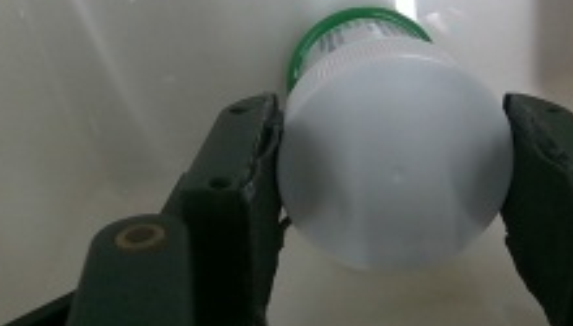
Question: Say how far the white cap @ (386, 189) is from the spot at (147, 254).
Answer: 3.8 cm

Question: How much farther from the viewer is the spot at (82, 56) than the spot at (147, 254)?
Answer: 8.1 cm

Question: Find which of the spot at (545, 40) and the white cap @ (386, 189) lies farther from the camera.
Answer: the spot at (545, 40)

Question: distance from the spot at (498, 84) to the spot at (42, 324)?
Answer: 13.4 cm

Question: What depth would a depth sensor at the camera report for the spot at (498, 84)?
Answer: 16.1 cm

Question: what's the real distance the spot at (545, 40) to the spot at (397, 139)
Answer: 9.6 cm

